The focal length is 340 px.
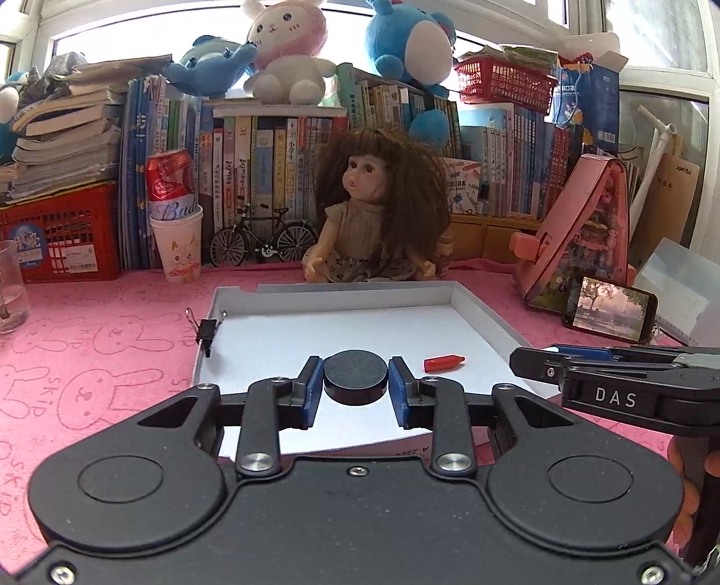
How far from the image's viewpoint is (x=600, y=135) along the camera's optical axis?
1.863ft

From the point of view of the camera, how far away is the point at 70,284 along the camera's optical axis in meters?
0.380

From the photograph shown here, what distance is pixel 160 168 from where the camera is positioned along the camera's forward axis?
34.5 cm

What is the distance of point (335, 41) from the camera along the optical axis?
523 mm

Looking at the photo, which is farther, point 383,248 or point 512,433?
point 383,248

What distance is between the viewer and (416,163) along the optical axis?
1.326 ft

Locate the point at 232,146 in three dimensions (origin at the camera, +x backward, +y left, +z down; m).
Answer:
(-0.459, 0.192, -0.211)

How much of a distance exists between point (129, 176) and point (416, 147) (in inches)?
16.26

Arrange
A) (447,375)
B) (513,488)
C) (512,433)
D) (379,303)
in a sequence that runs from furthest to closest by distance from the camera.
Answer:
(379,303) → (447,375) → (512,433) → (513,488)

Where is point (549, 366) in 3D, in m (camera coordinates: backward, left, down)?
(-0.158, -0.104, 0.045)

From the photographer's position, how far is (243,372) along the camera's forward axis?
27.6cm

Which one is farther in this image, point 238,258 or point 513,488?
point 238,258

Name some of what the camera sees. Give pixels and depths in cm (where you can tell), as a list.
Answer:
- black round disc (356, 377)
- black binder clip (208, 331): 27.0 cm
- red can (170, 180): 35.7 cm
- paper cup (177, 245): 39.7 cm
- white box (477, 311): 38.6 cm
- doll (378, 216): 44.4 cm

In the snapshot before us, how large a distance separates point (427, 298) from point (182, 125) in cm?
43.2

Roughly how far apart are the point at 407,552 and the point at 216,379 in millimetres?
258

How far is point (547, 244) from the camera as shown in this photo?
0.450 metres

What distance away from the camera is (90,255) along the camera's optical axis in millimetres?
391

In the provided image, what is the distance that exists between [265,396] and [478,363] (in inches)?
11.13
